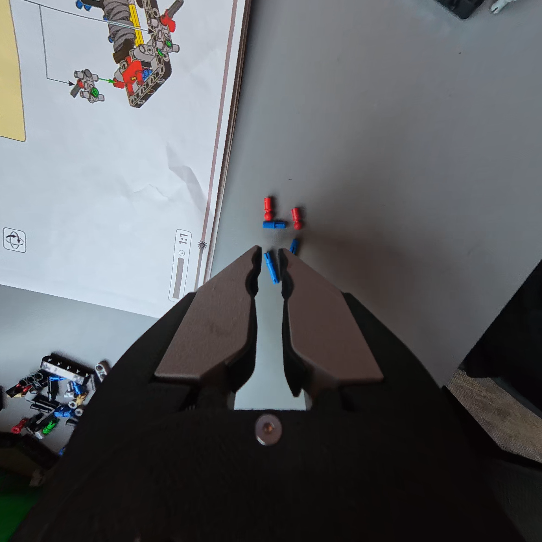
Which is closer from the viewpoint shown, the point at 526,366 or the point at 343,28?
the point at 343,28

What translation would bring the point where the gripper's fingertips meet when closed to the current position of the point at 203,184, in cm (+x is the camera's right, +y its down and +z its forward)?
(-4.4, -4.2, -0.2)

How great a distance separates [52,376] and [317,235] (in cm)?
24.4

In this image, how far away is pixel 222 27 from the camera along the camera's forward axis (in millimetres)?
124

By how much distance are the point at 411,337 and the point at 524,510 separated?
0.238 m

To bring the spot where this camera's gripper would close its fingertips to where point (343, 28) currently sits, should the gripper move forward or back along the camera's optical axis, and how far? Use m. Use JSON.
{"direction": "back", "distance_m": 0.020}

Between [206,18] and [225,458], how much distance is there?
0.193 m

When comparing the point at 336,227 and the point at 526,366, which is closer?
the point at 336,227

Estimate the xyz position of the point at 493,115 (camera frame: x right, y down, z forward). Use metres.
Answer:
(0.137, -0.096, 0.140)

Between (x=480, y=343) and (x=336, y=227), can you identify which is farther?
(x=480, y=343)

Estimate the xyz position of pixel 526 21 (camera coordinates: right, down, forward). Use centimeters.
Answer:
(14.5, -14.1, 12.9)

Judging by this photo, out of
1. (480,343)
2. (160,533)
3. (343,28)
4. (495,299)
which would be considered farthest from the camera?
(480,343)

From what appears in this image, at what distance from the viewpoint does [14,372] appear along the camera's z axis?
195 mm

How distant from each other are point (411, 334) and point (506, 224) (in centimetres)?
9.8

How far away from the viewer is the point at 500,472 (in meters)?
0.215

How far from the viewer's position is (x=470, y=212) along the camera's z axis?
15.4cm

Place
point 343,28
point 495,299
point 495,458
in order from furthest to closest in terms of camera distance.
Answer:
point 495,458, point 495,299, point 343,28

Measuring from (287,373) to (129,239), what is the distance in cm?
14.9

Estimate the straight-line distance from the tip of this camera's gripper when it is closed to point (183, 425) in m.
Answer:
0.115

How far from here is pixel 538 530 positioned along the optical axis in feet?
0.756

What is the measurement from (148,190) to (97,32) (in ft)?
0.284

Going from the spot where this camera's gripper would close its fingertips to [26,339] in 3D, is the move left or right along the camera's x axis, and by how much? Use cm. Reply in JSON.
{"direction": "left", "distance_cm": 20.1}

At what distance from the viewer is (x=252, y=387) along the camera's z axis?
192 mm

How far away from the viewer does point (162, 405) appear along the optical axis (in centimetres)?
5.8

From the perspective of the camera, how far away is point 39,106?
0.467 feet

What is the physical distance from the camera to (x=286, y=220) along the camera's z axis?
0.523 ft

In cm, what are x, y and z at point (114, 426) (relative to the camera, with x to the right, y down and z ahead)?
(-3.7, 3.7, 5.4)
